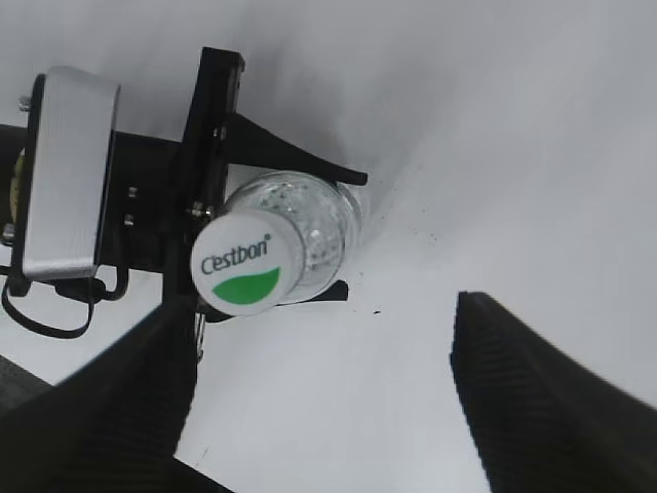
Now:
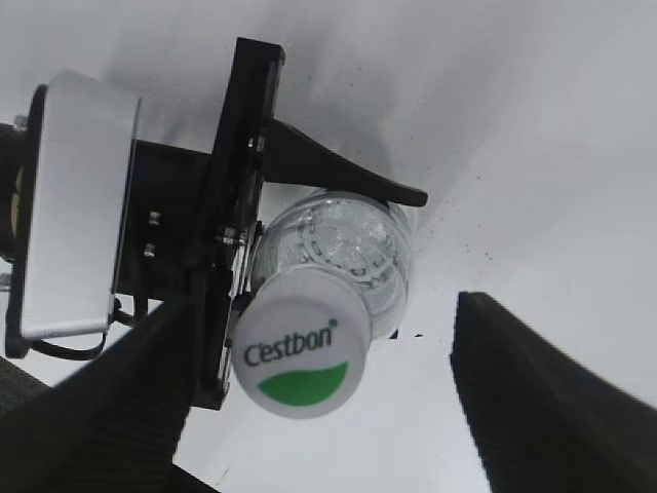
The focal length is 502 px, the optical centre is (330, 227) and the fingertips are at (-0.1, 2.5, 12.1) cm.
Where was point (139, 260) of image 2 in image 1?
[119, 229]
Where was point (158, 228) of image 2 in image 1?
[136, 201]
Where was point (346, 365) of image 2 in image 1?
[278, 270]
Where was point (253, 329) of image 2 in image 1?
[206, 245]
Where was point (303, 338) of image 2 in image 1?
[245, 249]
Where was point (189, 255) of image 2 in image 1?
[163, 223]
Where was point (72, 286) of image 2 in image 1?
[65, 229]
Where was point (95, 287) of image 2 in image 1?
[84, 230]
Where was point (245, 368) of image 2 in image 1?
[202, 276]
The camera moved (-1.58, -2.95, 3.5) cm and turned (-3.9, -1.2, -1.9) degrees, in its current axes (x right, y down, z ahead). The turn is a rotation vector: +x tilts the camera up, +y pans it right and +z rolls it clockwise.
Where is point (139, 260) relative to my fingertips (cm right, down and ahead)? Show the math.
Same point in image 1: (119, 229)
Lens distortion: small
With the camera's turn undone = (119, 229) rotated by (3.9, 1.2, 1.9) degrees = (131, 188)
Shift in y = 188 - 260 = -72 px
Pixels from centre = 188 - 227 = -39 px
Depth = (focal length · move down - pixels from centre · move ahead) / shift = (502 · (-2.95) - (-39) · 3.5) / (-72) = (-1480.9 - (-136.5)) / (-72) = -1344.4 / (-72) = 18.7 cm
Right of the camera = (x - centre x) · depth / focal length = (139 - 330) · 18.7 / 502 = -7.1 cm
Down from the camera = (y - centre y) · depth / focal length = (260 - 227) · 18.7 / 502 = 1.2 cm
Offset = (right, down, depth) - fingertips = (-7.1, 1.2, 18.7) - (-0.1, 2.5, 12.1) = (-7.0, -1.3, 6.6) cm
Would the fingertips close on that exact spot? no
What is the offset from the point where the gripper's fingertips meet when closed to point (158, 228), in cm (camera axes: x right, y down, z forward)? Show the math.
Same point in image 1: (136, 201)
Lens distortion: small
With the camera's turn undone = (136, 201) rotated by (3.9, 1.2, 1.9) degrees = (148, 161)
Shift in y = 161 - 228 = -67 px
Pixels from centre = 161 - 227 = -66 px
Depth = (focal length · move down - pixels from centre · move ahead) / shift = (502 · (-2.95) - (-66) · 3.5) / (-67) = (-1480.9 - (-231)) / (-67) = -1249.9 / (-67) = 18.7 cm
Right of the camera = (x - centre x) · depth / focal length = (158 - 330) · 18.7 / 502 = -6.4 cm
Down from the camera = (y - centre y) · depth / focal length = (228 - 227) · 18.7 / 502 = 0.0 cm
Offset = (right, down, depth) - fingertips = (-6.4, 0.0, 18.7) - (-0.1, 2.5, 12.1) = (-6.3, -2.5, 6.6) cm
Would the fingertips close on that exact spot? no
